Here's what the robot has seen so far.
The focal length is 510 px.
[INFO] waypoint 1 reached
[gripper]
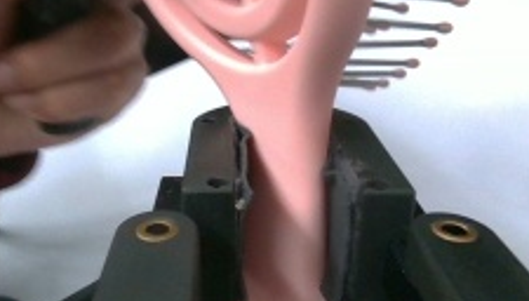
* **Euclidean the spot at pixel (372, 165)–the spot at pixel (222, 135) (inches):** 1.0
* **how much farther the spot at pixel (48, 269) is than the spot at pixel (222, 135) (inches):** 10.2
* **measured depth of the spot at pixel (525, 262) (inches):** 10.3
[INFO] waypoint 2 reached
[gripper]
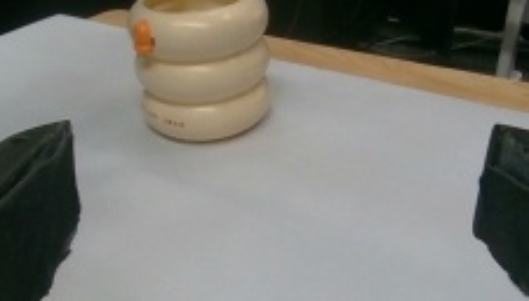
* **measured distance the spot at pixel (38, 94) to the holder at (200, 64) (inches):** 8.1
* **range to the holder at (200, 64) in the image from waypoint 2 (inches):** 13.7
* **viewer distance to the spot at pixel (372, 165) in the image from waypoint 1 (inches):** 3.2
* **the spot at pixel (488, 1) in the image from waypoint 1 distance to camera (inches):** 18.1
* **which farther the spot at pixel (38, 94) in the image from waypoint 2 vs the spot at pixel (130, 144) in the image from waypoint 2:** spot at pixel (38, 94) in the image from waypoint 2
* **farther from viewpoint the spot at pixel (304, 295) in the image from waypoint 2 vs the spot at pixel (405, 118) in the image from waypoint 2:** spot at pixel (405, 118) in the image from waypoint 2
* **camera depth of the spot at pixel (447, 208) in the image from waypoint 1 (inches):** 11.7
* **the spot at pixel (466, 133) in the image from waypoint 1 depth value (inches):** 13.4
